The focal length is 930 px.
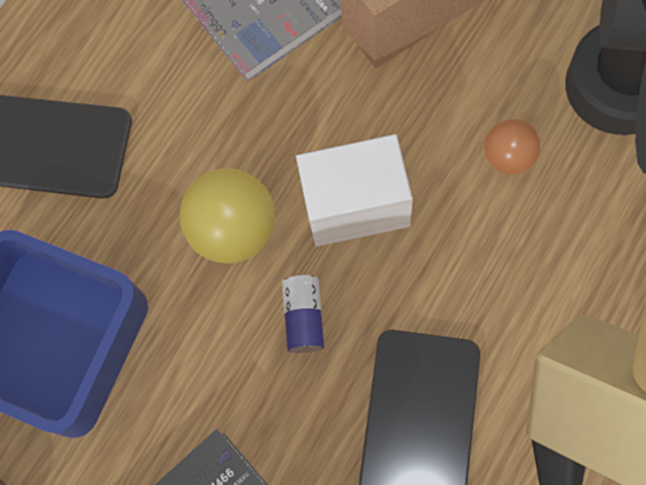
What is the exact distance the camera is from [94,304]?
2.210 feet

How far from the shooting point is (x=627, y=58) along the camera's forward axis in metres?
0.62

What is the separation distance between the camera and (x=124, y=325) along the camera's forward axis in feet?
2.08

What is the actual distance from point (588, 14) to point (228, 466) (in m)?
0.43

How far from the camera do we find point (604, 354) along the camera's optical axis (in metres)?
0.43

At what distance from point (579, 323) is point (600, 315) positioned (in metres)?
0.21

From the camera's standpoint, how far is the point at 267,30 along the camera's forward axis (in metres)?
0.72

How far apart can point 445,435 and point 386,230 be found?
0.15 meters

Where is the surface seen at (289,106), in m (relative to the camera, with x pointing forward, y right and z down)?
(0.713, -0.026, -0.104)

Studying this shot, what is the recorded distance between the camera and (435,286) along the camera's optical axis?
0.67 meters

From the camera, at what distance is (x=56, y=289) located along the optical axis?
67.9 cm

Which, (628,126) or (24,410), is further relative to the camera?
(628,126)

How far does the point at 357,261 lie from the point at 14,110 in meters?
0.29

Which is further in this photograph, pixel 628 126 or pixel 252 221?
pixel 628 126

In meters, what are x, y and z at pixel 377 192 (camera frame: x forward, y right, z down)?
(0.622, 0.036, -0.033)

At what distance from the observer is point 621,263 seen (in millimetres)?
662
